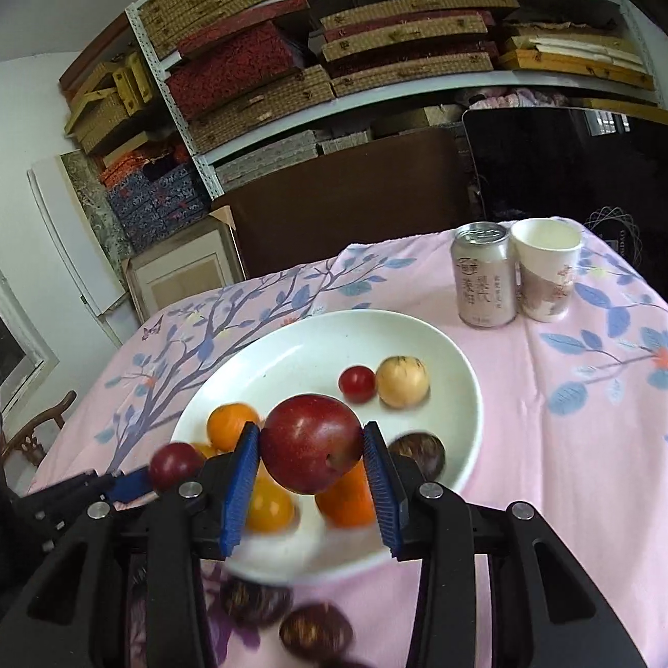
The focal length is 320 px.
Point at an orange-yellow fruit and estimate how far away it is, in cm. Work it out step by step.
Position in the image: (226, 423)
Endpoints: (210, 444), (247, 404)
Size in pixels = √((247 - 210)² + (444 - 404)²) = 54 px
Real size ≈ 4.4 cm
Distance from the camera = focal length × real size / size in pixels = 320 × 4.4 / 54 = 26.1 cm
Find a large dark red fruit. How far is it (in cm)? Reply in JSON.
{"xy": [311, 434], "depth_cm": 11.3}
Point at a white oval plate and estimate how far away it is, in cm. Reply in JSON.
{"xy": [300, 358], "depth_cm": 32.9}
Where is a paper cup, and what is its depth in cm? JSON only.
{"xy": [557, 265], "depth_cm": 20.0}
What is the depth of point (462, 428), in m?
0.187
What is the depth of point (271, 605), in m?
0.141
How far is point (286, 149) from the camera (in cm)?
94.6
